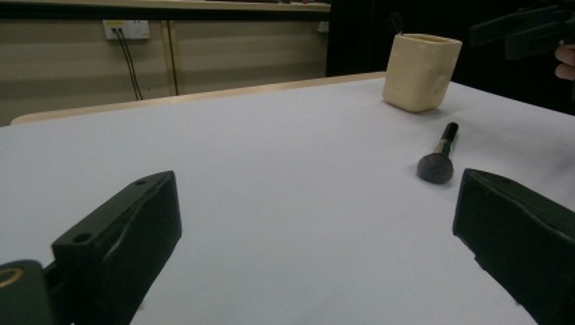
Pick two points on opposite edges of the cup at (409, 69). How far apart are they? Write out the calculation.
True size ≈ 9.6 cm
Edge pixels: (388, 64), (449, 79)
Size in pixels = √((449 - 388)² + (79 - 64)²) = 63 px
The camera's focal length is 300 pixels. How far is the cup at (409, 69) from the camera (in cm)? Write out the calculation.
Depth = focal length · true size / size in pixels = 300 · 9.6 / 63 = 45.7 cm
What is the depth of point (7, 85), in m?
1.113
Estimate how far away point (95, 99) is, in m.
1.303
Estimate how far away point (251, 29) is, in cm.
157.1
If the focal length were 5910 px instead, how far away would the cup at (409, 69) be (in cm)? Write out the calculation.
Depth = focal length · true size / size in pixels = 5910 · 9.6 / 63 = 900.6 cm
